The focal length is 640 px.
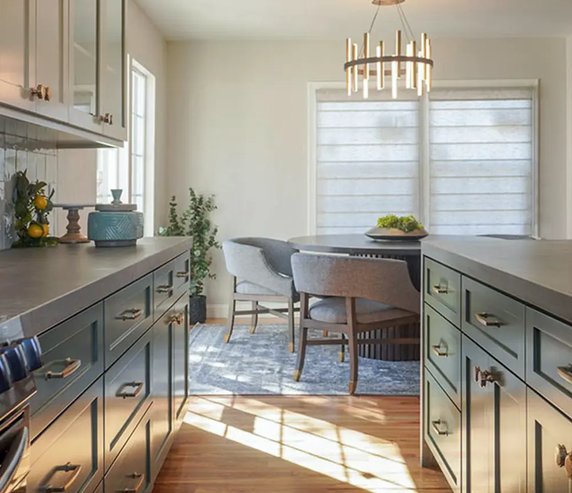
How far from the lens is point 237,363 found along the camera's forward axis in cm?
407

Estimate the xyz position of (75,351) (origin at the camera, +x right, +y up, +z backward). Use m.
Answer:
(-0.41, -0.20, -1.24)

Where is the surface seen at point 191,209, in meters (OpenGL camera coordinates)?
(-0.85, 0.33, -5.71)

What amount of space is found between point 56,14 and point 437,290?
153 centimetres

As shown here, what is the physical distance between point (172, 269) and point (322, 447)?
0.99 meters

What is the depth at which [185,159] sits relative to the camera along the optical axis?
5.82 metres

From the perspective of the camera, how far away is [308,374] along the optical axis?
3.81 metres

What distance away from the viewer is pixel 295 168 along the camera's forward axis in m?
5.81

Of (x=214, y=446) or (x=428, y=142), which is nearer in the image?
(x=214, y=446)

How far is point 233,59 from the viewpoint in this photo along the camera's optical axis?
19.0 ft

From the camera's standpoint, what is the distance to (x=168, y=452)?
2.50 metres

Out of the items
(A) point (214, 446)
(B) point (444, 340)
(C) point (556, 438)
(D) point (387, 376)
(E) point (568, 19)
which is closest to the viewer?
(C) point (556, 438)

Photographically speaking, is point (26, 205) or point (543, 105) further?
point (543, 105)

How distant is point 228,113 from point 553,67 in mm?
2934

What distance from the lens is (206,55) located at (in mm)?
5791

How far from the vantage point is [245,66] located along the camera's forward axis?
5783 millimetres

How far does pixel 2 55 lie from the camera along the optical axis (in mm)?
1672

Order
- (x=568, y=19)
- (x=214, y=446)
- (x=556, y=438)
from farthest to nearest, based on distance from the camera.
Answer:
1. (x=568, y=19)
2. (x=214, y=446)
3. (x=556, y=438)

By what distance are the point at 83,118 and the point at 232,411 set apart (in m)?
1.58

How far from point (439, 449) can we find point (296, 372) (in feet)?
5.14

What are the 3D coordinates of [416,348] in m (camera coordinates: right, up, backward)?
(0.80, -0.63, -3.95)

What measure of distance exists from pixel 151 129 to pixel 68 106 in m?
3.19

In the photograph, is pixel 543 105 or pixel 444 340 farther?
pixel 543 105
